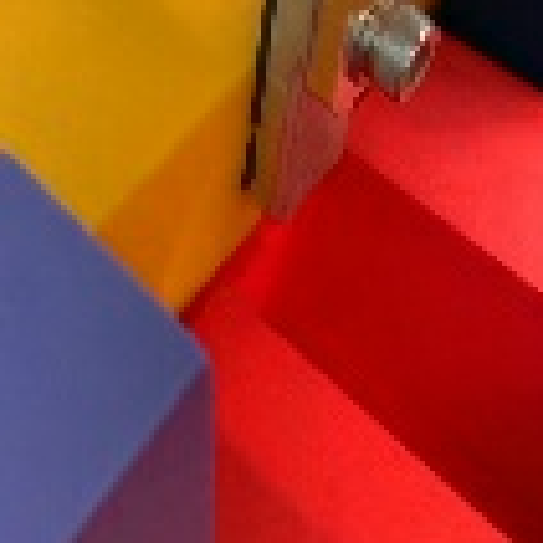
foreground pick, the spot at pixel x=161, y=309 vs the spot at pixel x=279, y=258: spot at pixel x=161, y=309
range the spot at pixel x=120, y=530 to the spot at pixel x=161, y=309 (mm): 15
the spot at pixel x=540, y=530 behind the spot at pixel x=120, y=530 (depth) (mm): 104
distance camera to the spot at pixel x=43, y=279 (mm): 73
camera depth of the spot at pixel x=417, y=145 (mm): 159
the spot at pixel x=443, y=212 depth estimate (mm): 152
